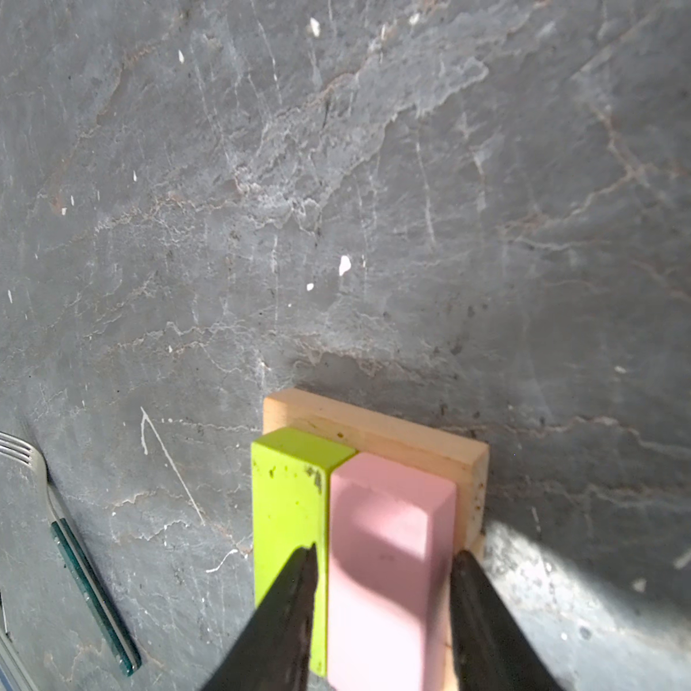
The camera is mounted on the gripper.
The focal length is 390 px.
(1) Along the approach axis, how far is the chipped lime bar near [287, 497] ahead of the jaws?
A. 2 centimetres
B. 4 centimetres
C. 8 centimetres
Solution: A. 2 centimetres
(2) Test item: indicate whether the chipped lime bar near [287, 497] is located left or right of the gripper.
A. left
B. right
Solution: A. left
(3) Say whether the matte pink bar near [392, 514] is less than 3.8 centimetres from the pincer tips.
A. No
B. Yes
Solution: B. Yes
